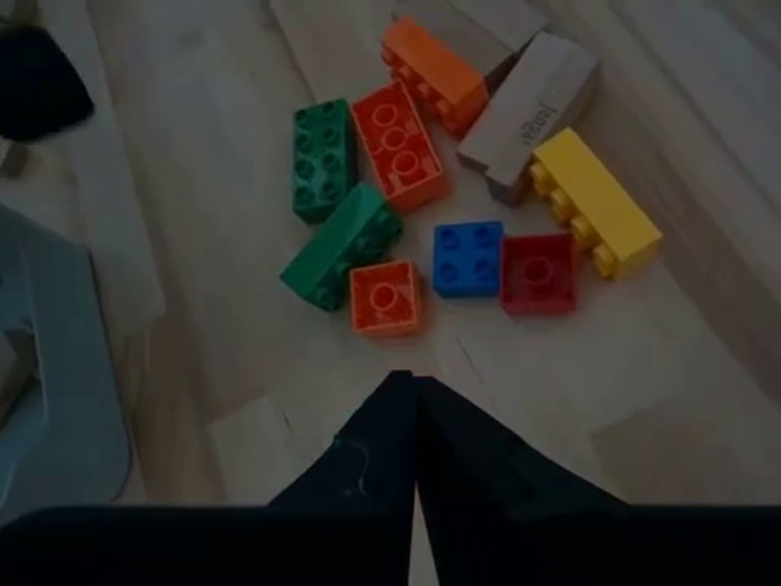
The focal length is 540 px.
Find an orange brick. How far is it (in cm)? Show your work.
Pixel: (444, 81)
Opposite edges: (415, 93), (453, 54)
Span in the image = sqrt((453 - 415)^2 + (93 - 54)^2) = 54 px
Actual span: about 2.6 cm
Depth = focal length * actual span / span in the image = 540 * 2.6 / 54 = 26.0 cm
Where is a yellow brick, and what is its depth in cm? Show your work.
Pixel: (595, 207)
Opposite edges: (568, 224), (617, 183)
Span in the image = sqrt((617 - 568)^2 + (224 - 183)^2) = 64 px
Actual span: about 2.6 cm
Depth = focal length * actual span / span in the image = 540 * 2.6 / 64 = 21.9 cm
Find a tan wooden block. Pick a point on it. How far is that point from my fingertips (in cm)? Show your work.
Where the fingertips would meet: at (419, 392), depth: about 10.9 cm
Tan wooden block: at (544, 96), depth: about 25.6 cm
Forward = object depth - fingertip depth = 25.6 - 10.9 = 14.7 cm
Right of the fingertips: about 7.5 cm
Down from the fingertips: about -11.7 cm
Total distance = sqrt(forward^2 + right^2 + down^2) = sqrt(14.7^2 + 7.5^2 + (-11.7)^2) = 20.2 cm
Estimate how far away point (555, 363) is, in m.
0.246
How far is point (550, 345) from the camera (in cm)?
24.9
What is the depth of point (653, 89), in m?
0.261
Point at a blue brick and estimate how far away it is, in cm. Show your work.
Pixel: (466, 269)
Opposite edges: (467, 223), (467, 296)
Span in the image = 296 - 223 = 73 px
Actual span: about 3.5 cm
Depth = focal length * actual span / span in the image = 540 * 3.5 / 73 = 25.9 cm
